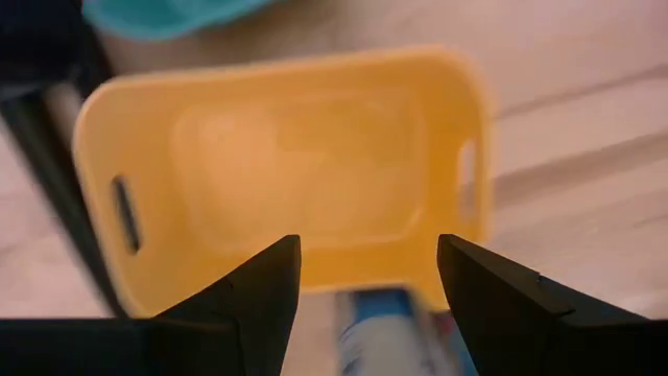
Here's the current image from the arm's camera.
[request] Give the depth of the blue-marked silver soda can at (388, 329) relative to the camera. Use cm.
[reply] 20.4
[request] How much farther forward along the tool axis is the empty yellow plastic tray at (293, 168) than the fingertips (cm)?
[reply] 14.5
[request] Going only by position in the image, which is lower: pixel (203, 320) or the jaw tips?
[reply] pixel (203, 320)
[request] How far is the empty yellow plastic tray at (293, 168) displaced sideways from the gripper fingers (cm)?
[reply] left by 4.3
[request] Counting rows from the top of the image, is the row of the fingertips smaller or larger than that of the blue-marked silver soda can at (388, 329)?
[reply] smaller
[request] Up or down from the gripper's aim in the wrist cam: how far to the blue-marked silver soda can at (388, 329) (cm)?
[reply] down by 9.3
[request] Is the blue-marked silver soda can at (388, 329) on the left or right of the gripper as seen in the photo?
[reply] right
